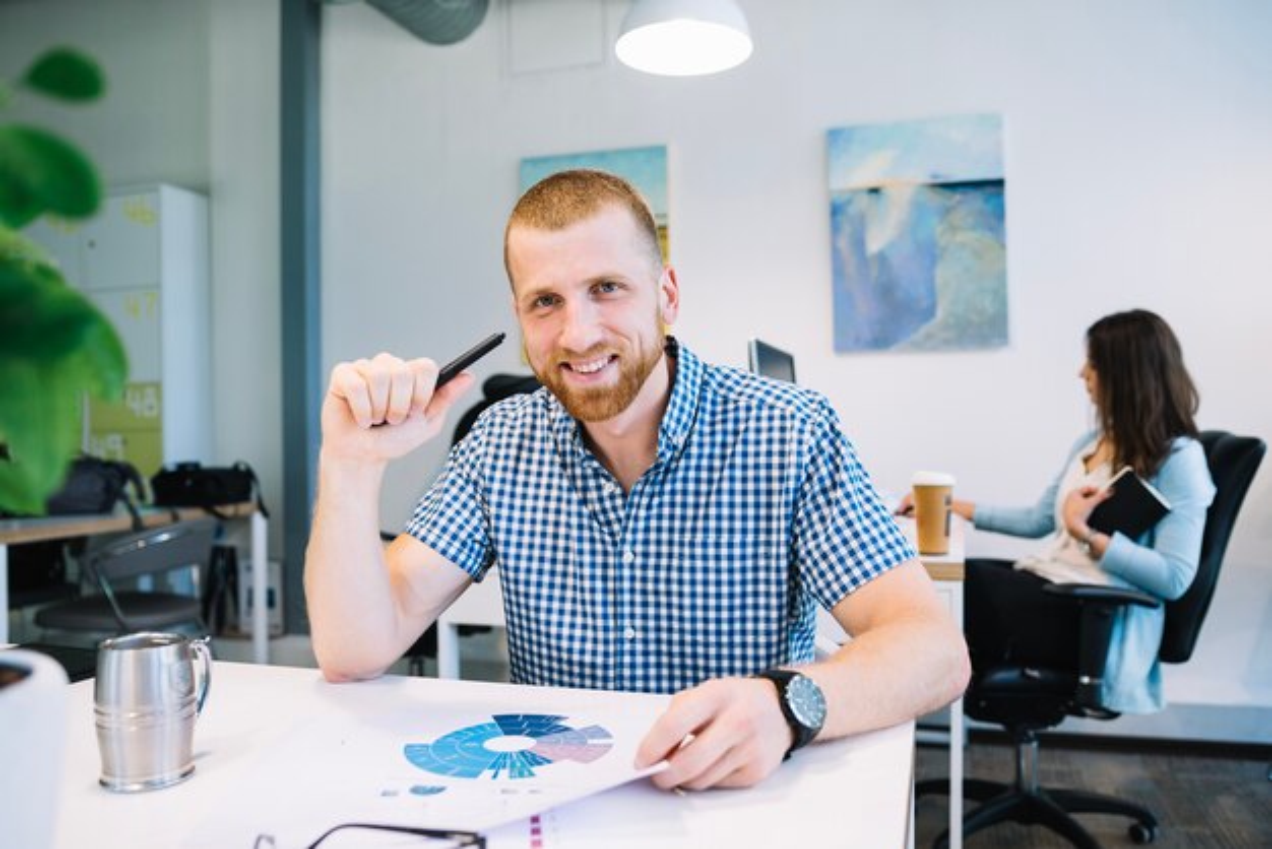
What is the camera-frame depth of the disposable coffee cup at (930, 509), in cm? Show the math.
Opposite edges: (932, 472), (932, 555)
Physical size across the view ≈ 19.8 cm
Size in the image = 555 - 472 = 83 px
Focal length ≈ 960 px
Distance = focal length · physical size / size in the image = 960 · 19.8 / 83 = 229.0 cm
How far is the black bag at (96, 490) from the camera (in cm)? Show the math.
Opposite edges: (48, 499), (144, 502)
Physical size across the view ≈ 35.6 cm
Size in the image = √((144 - 48)² + (502 - 499)²) = 96 px
Distance = focal length · physical size / size in the image = 960 · 35.6 / 96 = 356.0 cm
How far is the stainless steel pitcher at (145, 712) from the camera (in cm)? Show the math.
Opposite edges: (153, 632), (153, 790)
Physical size across the view ≈ 13.4 cm
Size in the image = 790 - 632 = 158 px
Distance = focal length · physical size / size in the image = 960 · 13.4 / 158 = 81.4 cm
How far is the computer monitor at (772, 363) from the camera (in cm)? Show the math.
Opposite edges: (748, 353), (796, 374)
Physical size across the view ≈ 14.3 cm
Size in the image = √((796 - 748)² + (374 - 353)²) = 52 px
Distance = focal length · physical size / size in the image = 960 · 14.3 / 52 = 264.0 cm
